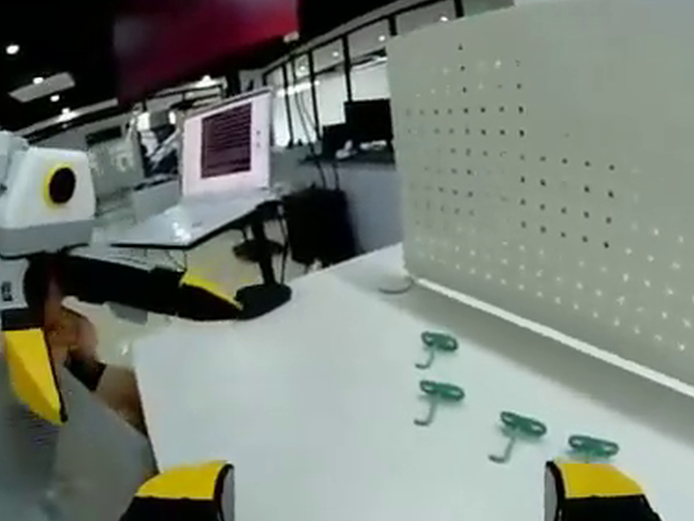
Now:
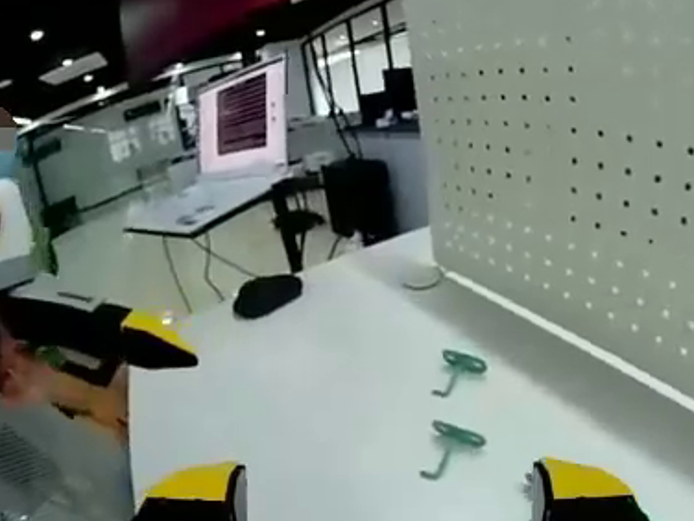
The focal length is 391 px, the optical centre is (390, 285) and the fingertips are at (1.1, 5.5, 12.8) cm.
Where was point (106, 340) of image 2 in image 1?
[158, 298]
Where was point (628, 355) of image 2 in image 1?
[596, 341]
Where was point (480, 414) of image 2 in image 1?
[458, 380]
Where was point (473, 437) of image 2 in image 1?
[454, 391]
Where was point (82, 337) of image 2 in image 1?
[136, 293]
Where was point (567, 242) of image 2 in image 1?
[537, 249]
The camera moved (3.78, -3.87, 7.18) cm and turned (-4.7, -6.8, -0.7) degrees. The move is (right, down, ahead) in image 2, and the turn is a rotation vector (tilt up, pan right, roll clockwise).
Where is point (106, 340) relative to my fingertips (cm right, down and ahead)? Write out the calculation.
Match in image 1: (158, 298)
Lens distortion: too large to triangulate
Depth by eye ~ 16.9 cm
Right of the camera ~ -15.4 cm
Down from the camera ~ 3.0 cm
Offset = (right, down, depth) - fingertips = (-15.4, 3.0, 16.9) - (1.1, 5.5, 12.8) = (-16.5, -2.5, 4.1) cm
Would closing now pinch that exact spot? no
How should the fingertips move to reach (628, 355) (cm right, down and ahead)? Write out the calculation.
Match in image 1: (596, 341)
Lens distortion: too large to triangulate
Depth by eye ~ 30.1 cm
Right of the camera ~ 21.4 cm
Down from the camera ~ 6.3 cm
Offset = (right, down, depth) - fingertips = (21.4, 6.3, 30.1) - (1.1, 5.5, 12.8) = (20.3, 0.8, 17.3) cm
Would closing now pinch that exact spot? no
